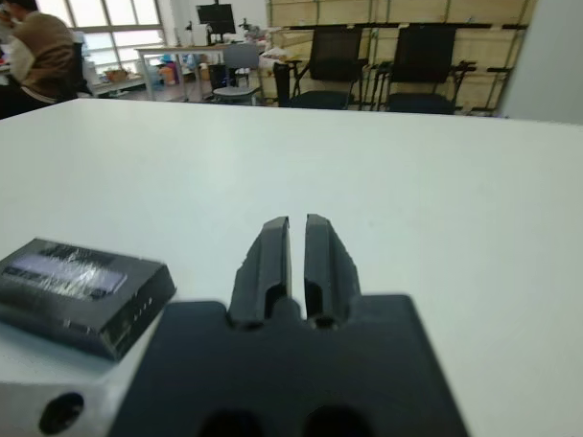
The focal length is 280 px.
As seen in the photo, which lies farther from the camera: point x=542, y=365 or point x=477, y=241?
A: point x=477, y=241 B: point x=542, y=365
A

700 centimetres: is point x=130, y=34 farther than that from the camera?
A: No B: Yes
A

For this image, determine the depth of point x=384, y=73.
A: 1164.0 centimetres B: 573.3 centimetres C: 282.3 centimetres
C

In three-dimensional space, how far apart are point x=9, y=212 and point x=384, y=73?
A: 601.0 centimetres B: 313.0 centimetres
B

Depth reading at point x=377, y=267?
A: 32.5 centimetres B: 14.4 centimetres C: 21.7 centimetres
C

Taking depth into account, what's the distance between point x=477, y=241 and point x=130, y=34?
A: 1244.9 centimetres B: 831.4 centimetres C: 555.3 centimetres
C

